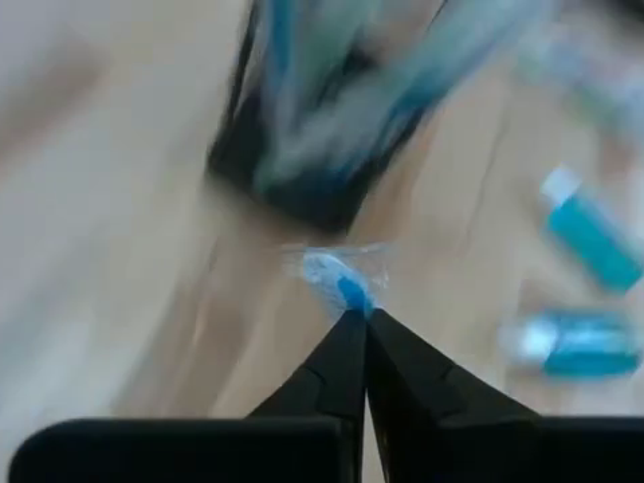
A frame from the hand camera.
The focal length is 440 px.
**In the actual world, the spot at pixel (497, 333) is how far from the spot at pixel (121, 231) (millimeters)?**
206 mm

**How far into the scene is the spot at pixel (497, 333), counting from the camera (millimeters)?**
245 mm

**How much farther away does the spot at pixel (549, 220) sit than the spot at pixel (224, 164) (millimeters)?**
84 mm

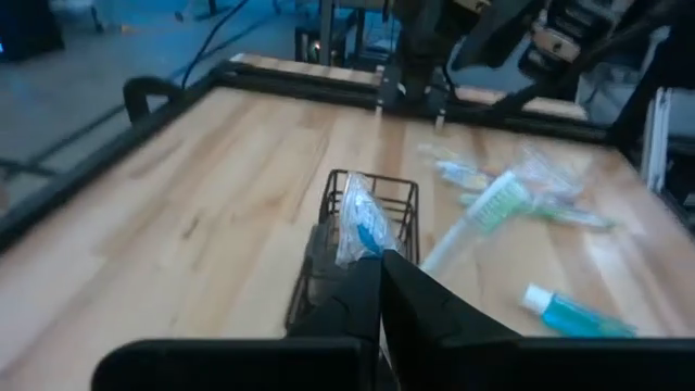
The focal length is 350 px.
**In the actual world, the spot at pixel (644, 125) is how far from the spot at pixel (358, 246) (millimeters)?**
656 mm

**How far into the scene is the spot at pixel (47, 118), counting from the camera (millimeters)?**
2166 mm

